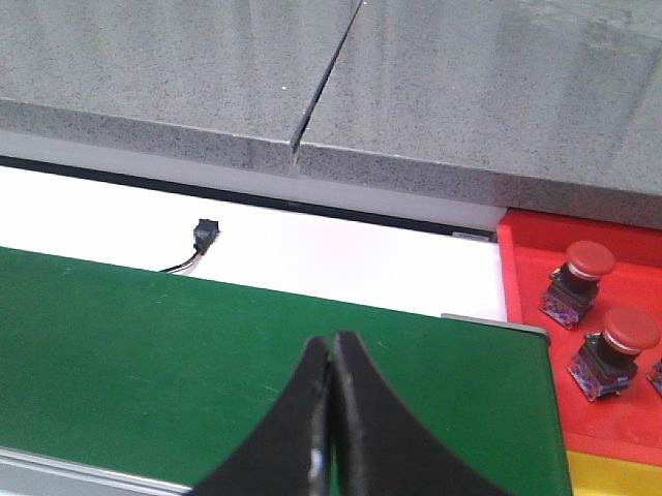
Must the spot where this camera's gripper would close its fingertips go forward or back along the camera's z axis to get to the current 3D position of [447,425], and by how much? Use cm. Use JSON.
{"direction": "forward", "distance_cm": 19.8}

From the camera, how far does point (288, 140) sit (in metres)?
0.494

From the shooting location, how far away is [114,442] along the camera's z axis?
0.295m

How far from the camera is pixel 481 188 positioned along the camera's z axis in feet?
1.604

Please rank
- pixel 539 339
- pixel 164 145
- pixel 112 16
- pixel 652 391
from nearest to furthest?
1. pixel 539 339
2. pixel 652 391
3. pixel 164 145
4. pixel 112 16

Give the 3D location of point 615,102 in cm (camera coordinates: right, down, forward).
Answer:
(33.0, -15.3, 58.9)

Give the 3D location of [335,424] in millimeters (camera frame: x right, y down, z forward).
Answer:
(1, 34, 92)

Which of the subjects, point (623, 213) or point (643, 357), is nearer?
point (643, 357)

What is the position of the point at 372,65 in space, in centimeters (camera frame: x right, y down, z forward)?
(5.6, -21.0, 62.9)

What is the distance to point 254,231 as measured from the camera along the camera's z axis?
536mm

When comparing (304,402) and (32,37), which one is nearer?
(304,402)

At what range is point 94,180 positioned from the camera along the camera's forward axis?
588 mm

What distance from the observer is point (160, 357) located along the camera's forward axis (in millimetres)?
339

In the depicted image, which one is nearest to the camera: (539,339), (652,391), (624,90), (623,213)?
(539,339)

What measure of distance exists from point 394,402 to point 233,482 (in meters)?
0.031

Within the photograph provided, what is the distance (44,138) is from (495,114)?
0.492 meters

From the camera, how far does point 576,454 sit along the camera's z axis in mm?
345

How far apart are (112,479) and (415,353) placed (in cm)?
20.0

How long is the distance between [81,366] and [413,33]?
600 millimetres

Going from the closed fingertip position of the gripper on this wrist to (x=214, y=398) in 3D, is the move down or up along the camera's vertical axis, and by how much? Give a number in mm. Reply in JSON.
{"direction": "down", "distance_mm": 69}

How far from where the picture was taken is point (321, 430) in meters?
0.076

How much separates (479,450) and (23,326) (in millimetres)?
308

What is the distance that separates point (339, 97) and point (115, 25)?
1.102 feet

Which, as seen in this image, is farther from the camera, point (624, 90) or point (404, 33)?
point (404, 33)

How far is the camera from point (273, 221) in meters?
0.550

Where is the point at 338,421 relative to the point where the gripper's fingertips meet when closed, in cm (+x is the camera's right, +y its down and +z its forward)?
(-0.1, 0.1, -2.6)

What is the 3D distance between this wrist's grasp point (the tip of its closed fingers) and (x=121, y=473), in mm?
227
